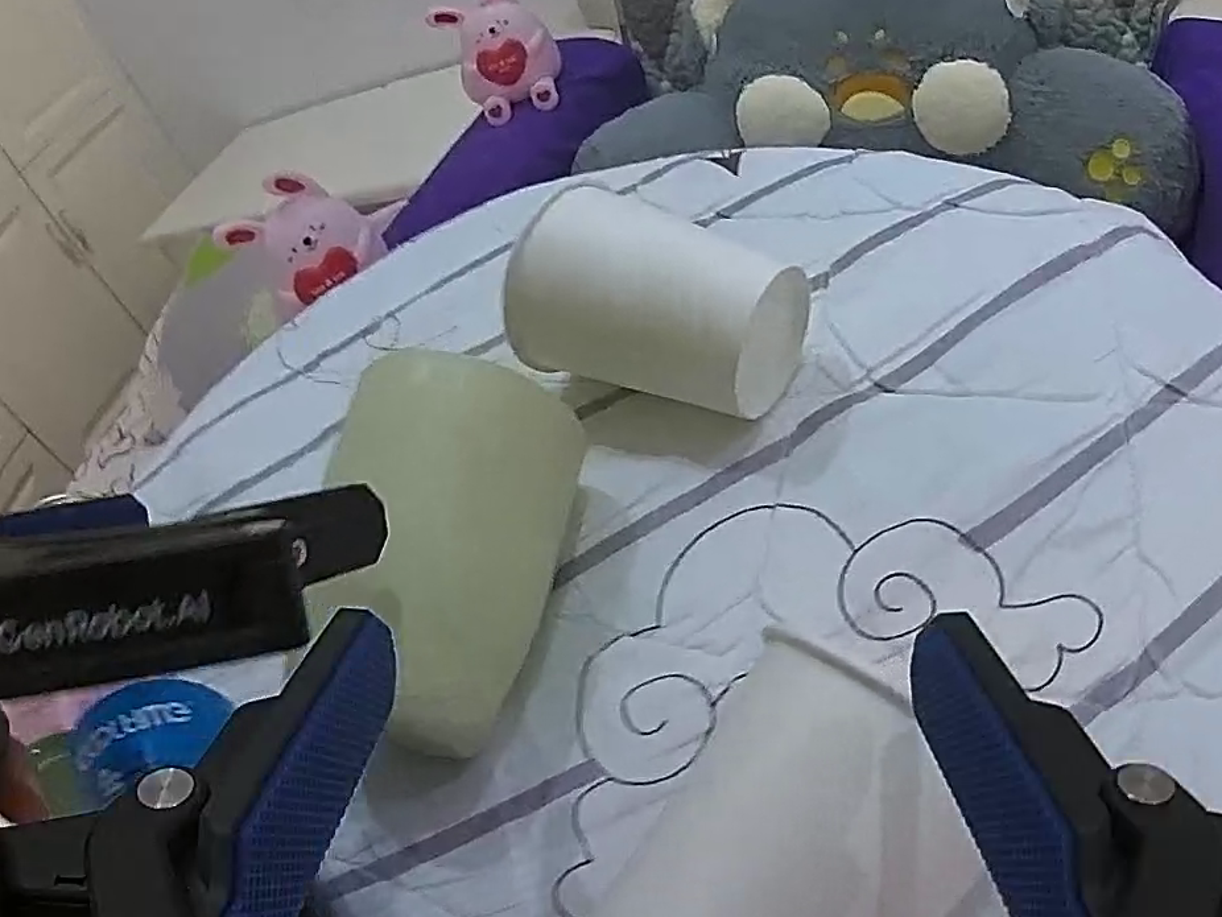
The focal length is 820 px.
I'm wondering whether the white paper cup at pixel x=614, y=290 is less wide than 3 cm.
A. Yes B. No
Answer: B
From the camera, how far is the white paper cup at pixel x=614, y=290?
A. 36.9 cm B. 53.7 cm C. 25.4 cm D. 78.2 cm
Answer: C
